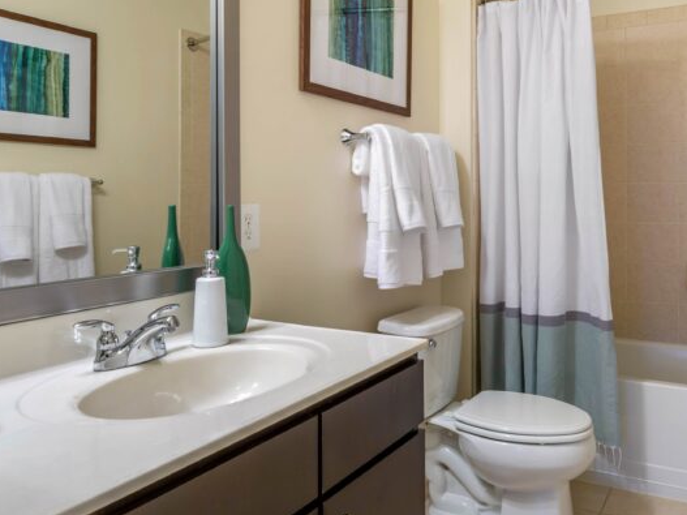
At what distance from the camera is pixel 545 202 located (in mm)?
2121

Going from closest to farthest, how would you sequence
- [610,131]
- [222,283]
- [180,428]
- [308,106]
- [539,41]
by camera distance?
[180,428], [222,283], [308,106], [539,41], [610,131]

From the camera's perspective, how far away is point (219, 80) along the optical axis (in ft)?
4.81

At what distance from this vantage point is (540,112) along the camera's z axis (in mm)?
2133

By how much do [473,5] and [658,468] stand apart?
6.20ft

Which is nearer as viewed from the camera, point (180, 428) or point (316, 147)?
point (180, 428)

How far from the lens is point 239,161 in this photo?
1.53m

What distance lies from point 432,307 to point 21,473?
1638mm

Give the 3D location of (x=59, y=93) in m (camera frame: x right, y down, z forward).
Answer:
(-0.51, -0.31, 1.20)

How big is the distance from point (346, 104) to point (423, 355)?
32.8 inches

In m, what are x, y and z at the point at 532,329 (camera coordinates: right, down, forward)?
(0.71, 0.27, 2.23)

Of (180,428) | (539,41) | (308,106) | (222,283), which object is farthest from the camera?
(539,41)

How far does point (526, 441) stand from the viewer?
1.77 m

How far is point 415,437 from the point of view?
1.25 metres

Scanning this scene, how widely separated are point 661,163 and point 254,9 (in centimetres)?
198

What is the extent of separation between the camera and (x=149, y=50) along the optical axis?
1352 mm

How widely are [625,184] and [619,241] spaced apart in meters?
0.27

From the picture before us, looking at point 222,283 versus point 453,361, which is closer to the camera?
point 222,283

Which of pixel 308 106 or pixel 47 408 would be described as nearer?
pixel 47 408

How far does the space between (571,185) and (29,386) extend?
173cm

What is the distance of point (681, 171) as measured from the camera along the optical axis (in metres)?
2.53

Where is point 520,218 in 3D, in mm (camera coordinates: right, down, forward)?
(673, -147, 2216)

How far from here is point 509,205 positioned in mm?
2243
